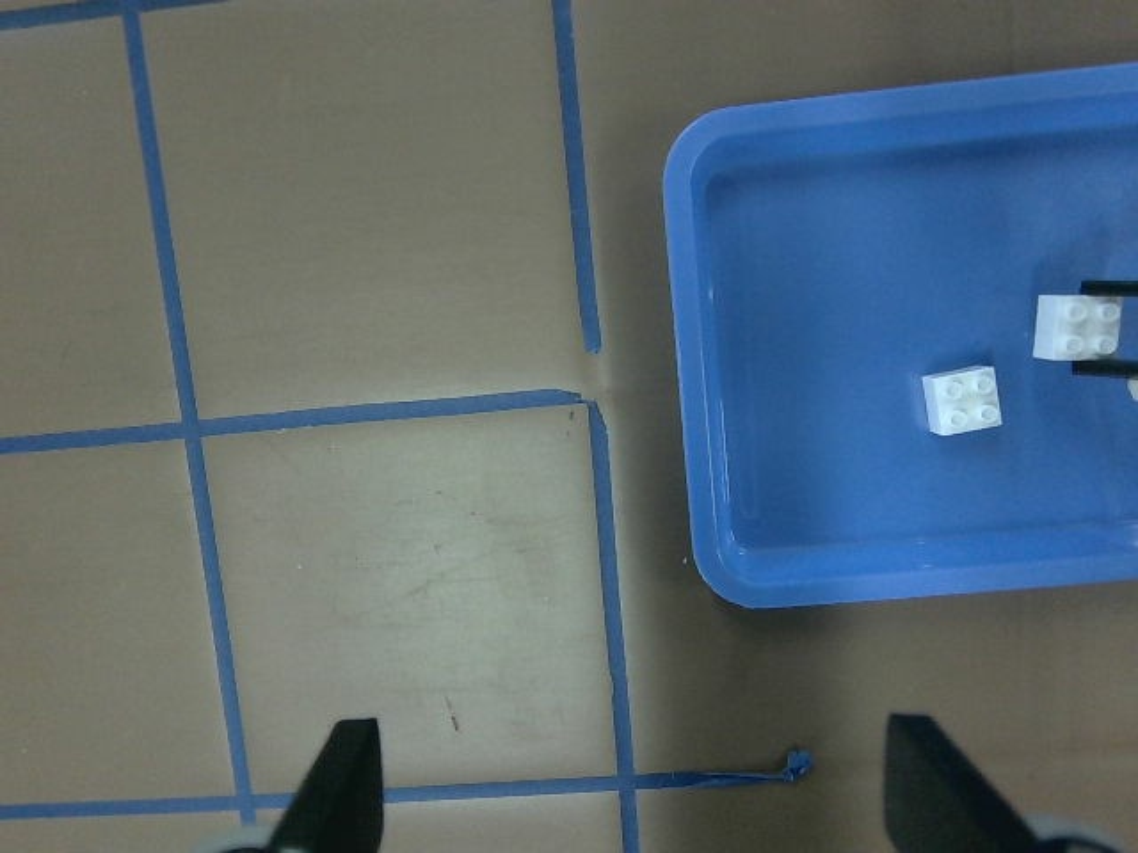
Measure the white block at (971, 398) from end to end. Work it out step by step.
Real span: about 3.6 cm
Edges: (927, 405), (996, 395)
Apparent span = sqrt((996 - 927)^2 + (405 - 395)^2) = 70 px
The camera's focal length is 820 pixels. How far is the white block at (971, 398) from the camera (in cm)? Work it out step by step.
Depth = focal length * real span / apparent span = 820 * 3.6 / 70 = 42.2 cm
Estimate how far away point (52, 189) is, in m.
0.478
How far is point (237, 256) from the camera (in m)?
0.478
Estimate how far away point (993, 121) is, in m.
0.430
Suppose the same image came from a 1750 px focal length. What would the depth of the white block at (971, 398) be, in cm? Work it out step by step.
Depth = focal length * real span / apparent span = 1750 * 3.6 / 70 = 90.0 cm
